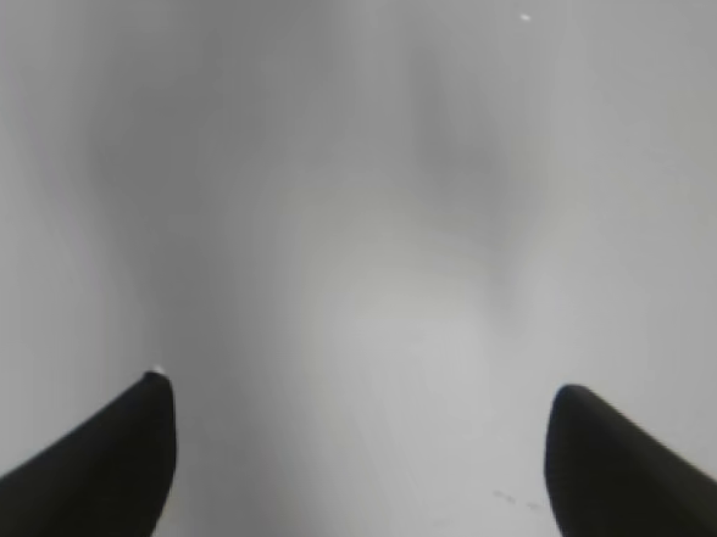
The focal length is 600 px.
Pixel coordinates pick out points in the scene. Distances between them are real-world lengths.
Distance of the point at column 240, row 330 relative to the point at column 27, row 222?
Around 8.5cm.
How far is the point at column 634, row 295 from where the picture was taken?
20.7cm or so.
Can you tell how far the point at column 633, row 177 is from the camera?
It's about 19.9cm away.
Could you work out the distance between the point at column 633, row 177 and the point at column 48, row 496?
approx 18.8cm
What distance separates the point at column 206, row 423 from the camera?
The point at column 206, row 423 sits about 22.5cm away.
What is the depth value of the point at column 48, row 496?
7.7cm.
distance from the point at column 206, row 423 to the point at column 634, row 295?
Approximately 15.9cm.
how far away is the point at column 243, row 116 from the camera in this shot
The point at column 243, row 116 sits about 20.2cm away.
